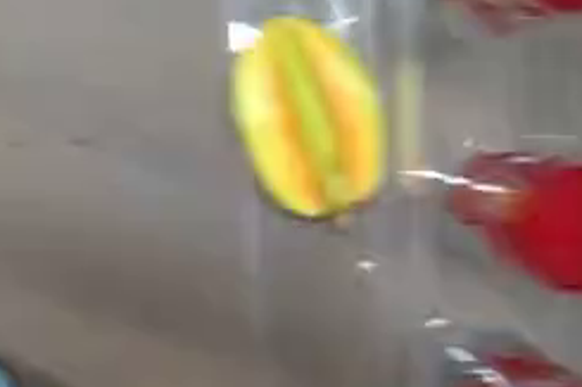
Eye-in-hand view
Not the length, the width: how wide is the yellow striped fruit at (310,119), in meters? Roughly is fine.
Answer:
roughly 0.07 m
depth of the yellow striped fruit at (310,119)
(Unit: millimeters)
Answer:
roughly 450 mm
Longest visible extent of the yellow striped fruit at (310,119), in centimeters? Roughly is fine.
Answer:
roughly 10 cm
